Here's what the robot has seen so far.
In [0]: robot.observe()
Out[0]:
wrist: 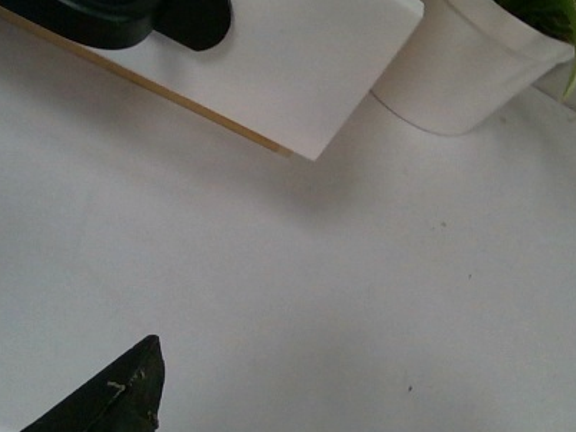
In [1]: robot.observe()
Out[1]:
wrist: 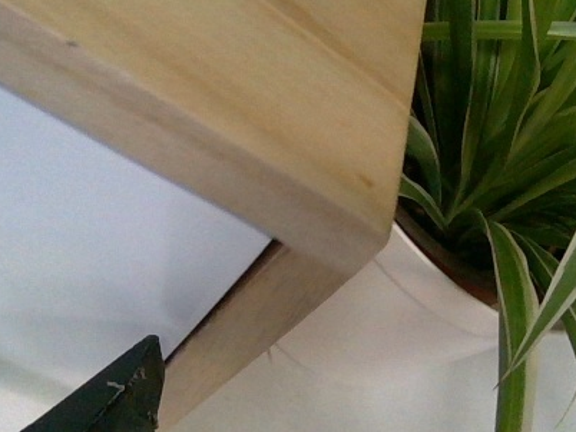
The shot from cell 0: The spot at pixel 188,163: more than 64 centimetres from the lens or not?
no
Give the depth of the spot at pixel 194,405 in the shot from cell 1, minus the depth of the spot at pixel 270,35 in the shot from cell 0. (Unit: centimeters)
-6.5
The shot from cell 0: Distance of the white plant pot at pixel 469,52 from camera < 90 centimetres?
yes
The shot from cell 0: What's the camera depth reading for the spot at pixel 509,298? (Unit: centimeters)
41.9
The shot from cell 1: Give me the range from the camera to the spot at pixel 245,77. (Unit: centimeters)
8.0
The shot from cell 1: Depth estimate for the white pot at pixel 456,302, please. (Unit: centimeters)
21.2
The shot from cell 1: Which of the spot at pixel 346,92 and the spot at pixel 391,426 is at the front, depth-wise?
spot at pixel 346,92
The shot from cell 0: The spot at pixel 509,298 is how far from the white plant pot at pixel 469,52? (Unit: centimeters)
18.6
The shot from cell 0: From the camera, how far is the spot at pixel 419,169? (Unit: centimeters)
45.6
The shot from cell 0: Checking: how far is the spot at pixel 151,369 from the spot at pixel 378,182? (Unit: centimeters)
34.7
